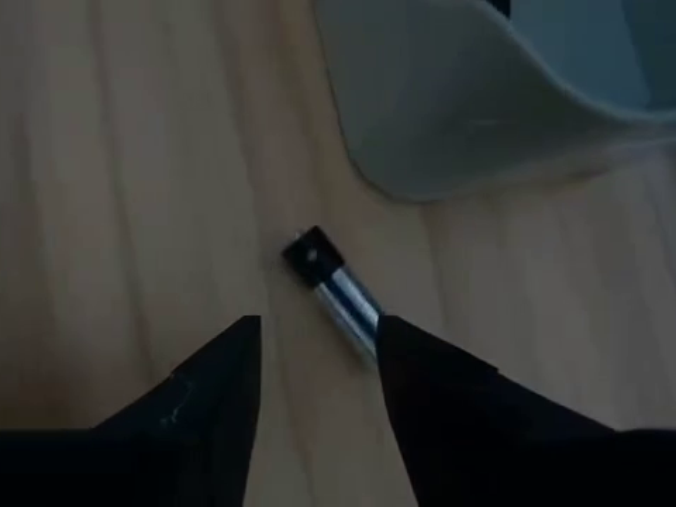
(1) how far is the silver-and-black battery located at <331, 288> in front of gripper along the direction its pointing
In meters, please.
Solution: roughly 0.030 m
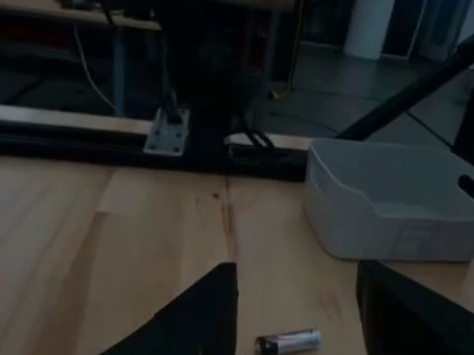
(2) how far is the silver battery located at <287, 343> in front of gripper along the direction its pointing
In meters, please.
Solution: roughly 0.158 m
